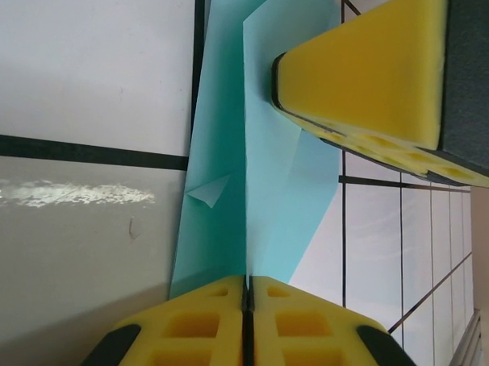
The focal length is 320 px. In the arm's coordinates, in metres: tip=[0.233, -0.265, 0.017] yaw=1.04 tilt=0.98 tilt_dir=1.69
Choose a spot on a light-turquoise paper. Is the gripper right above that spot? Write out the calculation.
Light-turquoise paper: pixel (217, 222)
Going straight down, the gripper lands at: (222, 284)
Gap right in the picture: about -0.003 m
Gap up in the picture: about 0.019 m
Picture right, in the arm's axes = (cos(yaw), sin(yaw)) = (cos(1.04), sin(1.04)) = (0.506, 0.862)
Picture up, in the arm's axes = (-sin(yaw), cos(yaw)) = (-0.862, 0.506)
Move = gap right * picture right + gap up * picture up = -0.003 * (0.506, 0.862) + 0.019 * (-0.862, 0.506) = (-0.018, 0.007) m
Target = tip + move = (0.233, -0.265) + (-0.018, 0.007) = (0.215, -0.258) m
Distance to move = sqrt((-0.018)^2 + 0.007^2) = 0.019 m
Lined up (within 0.02 m)? 0.019 < 0.02, so yes
